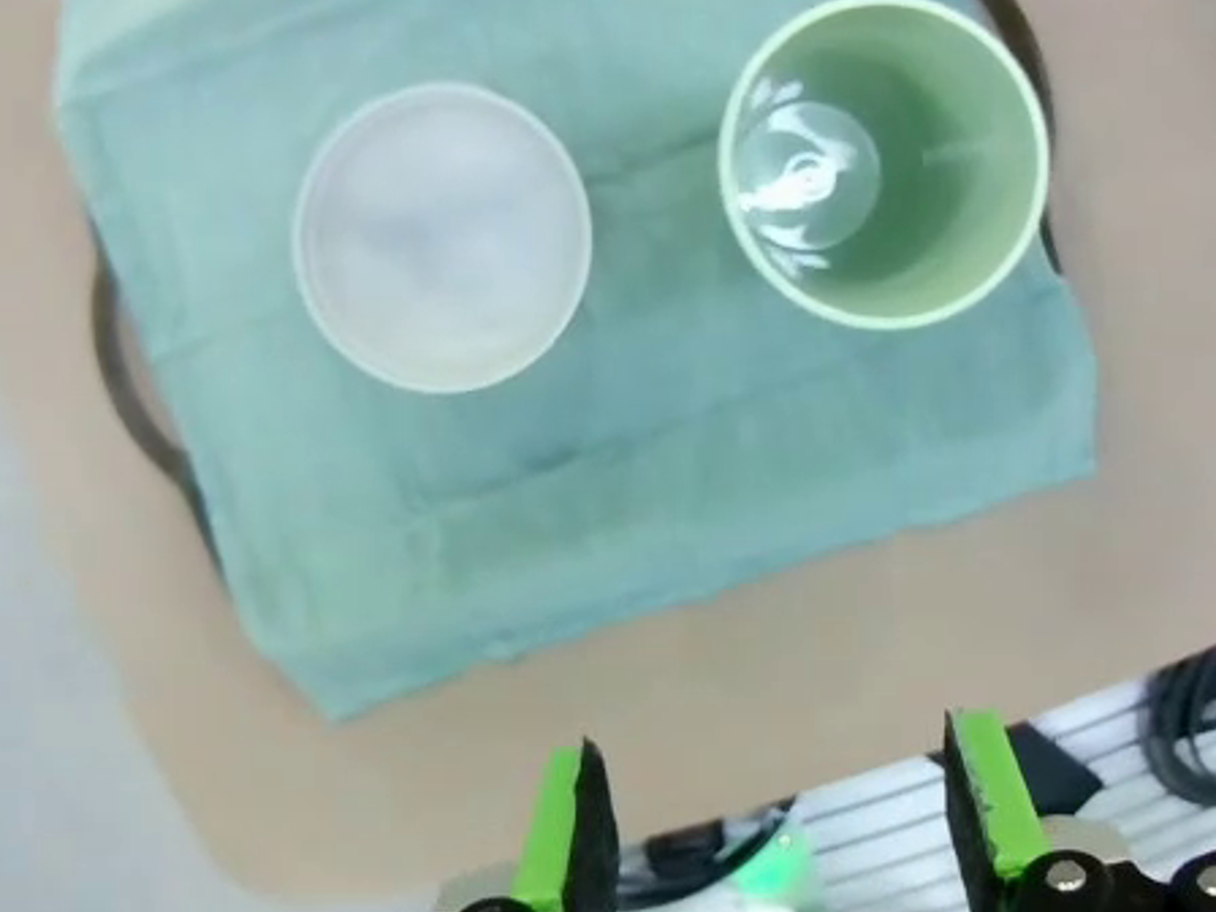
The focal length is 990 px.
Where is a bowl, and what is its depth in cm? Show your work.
Location: (441, 237)
Edge pixels: (441, 82), (441, 392)
Size in the image = 392 - 82 = 310 px
Actual size ~ 12.4 cm
Depth = focal length * actual size / size in the image = 990 * 12.4 / 310 = 39.6 cm
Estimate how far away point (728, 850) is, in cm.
62.8
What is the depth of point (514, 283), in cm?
38.3
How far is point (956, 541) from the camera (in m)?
0.466
